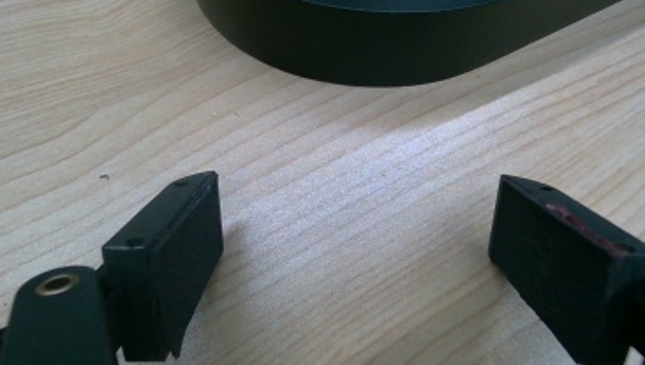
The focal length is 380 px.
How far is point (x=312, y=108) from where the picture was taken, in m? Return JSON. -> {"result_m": 0.127}
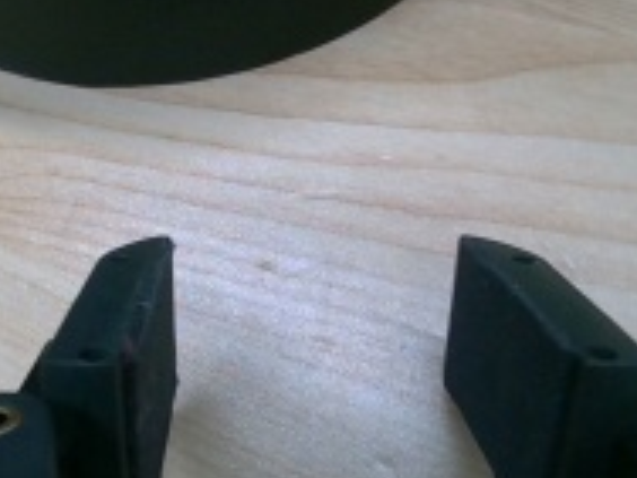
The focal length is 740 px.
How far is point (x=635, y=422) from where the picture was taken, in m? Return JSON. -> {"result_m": 0.071}
